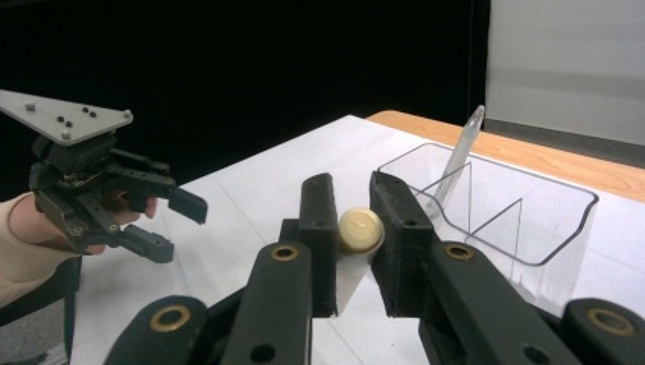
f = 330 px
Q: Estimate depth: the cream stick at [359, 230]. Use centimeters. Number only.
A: 8.5
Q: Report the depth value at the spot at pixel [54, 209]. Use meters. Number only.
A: 0.253
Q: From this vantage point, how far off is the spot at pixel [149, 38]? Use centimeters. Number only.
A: 89.2
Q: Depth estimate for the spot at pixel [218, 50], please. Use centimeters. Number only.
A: 99.7
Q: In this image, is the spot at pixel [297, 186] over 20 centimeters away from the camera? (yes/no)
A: Yes
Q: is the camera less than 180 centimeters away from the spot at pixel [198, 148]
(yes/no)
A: Yes
